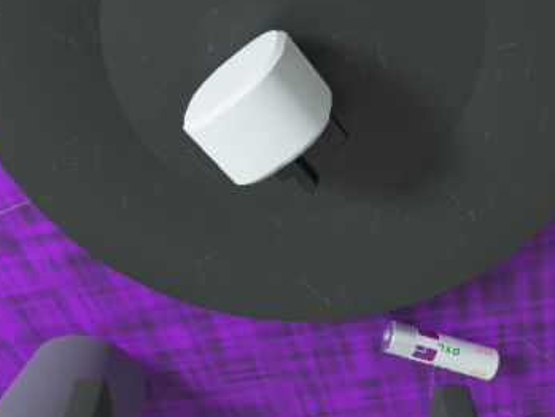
Of the charger seen at (x=264, y=113) and the plate seen at (x=407, y=62), the lower depth value goes to the charger.
By my estimate, the spot at (x=352, y=358) is 305 millimeters from the camera.
The straight-line distance between the battery seen at (x=439, y=350) and the charger seen at (x=264, y=113) is 148 millimeters.
By my estimate, the battery seen at (x=439, y=350) is 280 millimeters from the camera.
The spot at (x=514, y=16) sits 206 millimeters from the camera.
